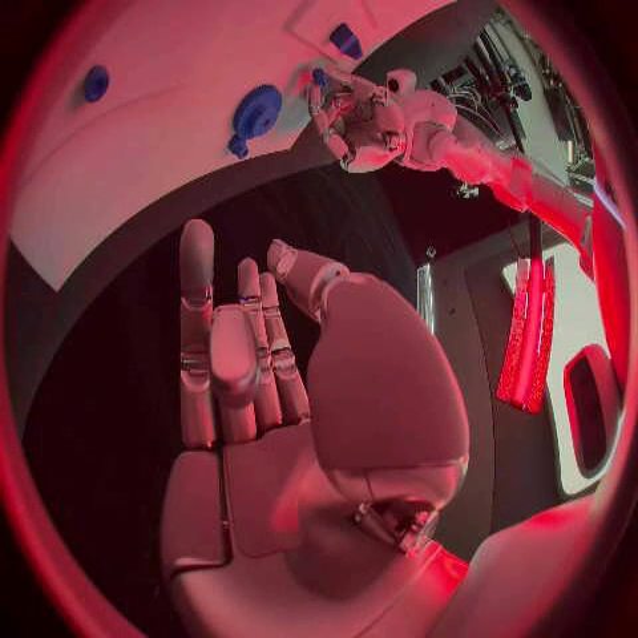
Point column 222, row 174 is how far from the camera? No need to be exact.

Approximately 219 millimetres.

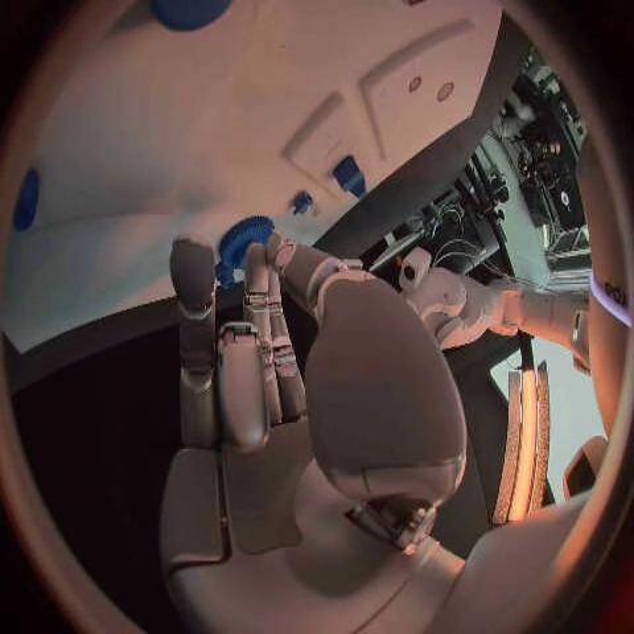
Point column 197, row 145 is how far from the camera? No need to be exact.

Approximately 66 millimetres.

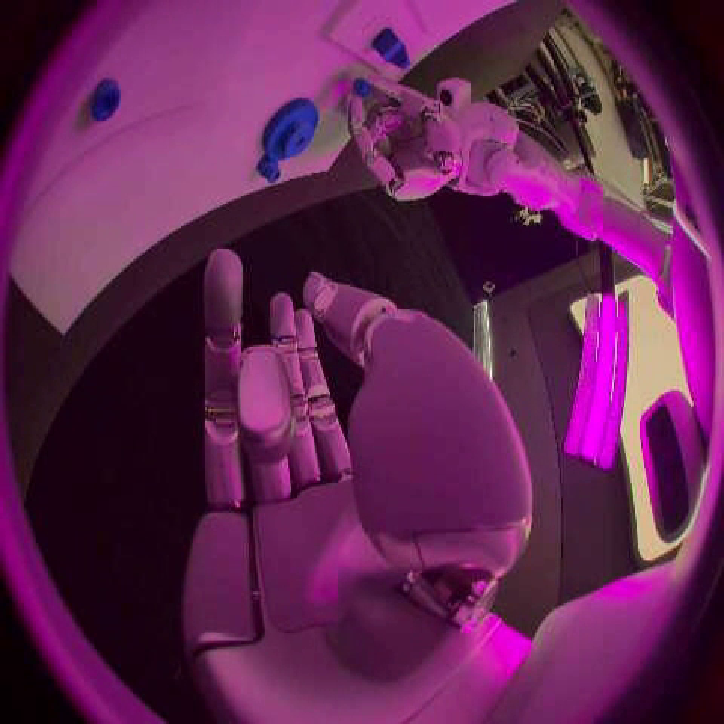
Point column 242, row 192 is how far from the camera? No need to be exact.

Approximately 177 millimetres.

